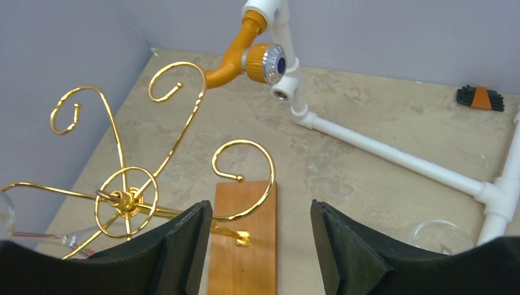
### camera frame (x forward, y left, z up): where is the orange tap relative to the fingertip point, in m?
(0.129, 0.043, 0.112)

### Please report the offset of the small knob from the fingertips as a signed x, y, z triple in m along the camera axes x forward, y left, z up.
(0.098, -0.004, 0.118)

